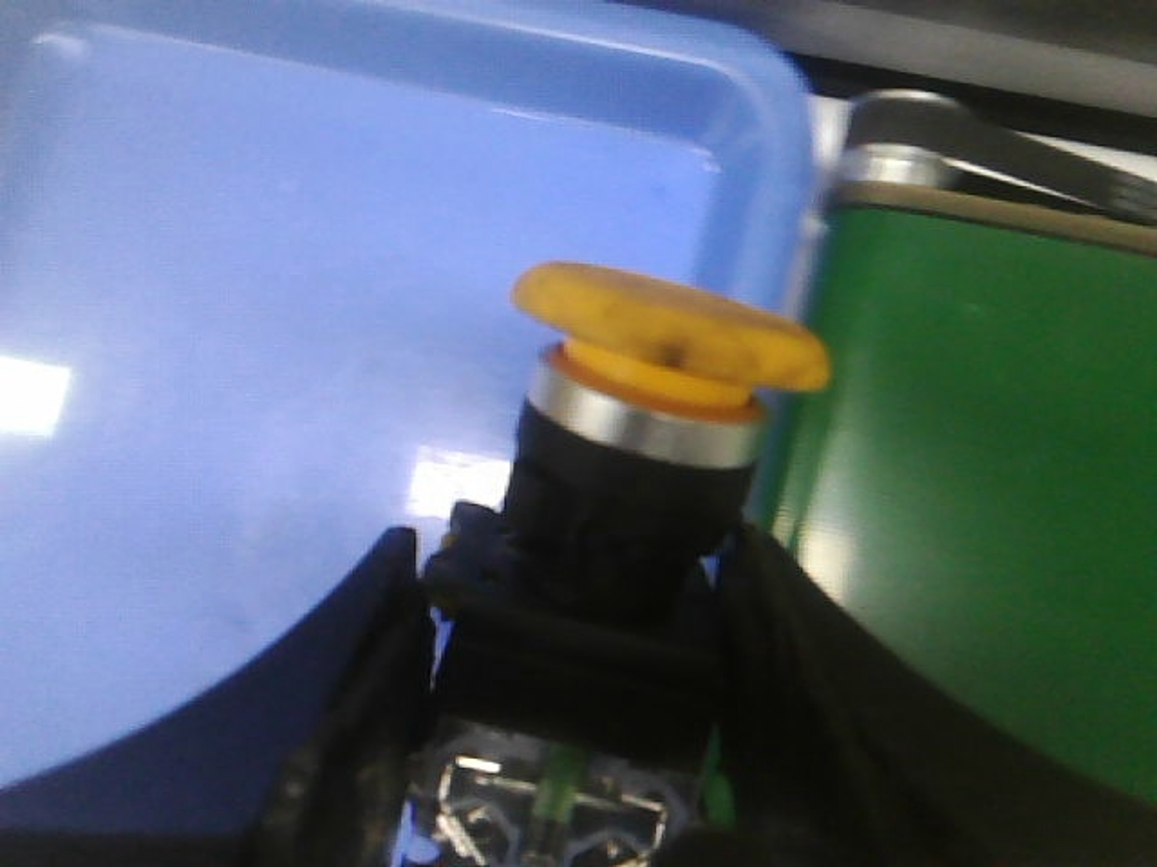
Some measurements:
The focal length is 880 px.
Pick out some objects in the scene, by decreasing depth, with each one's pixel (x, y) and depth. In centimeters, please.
blue plastic tray: [259, 262], 27.2 cm
green box: [973, 481], 19.3 cm

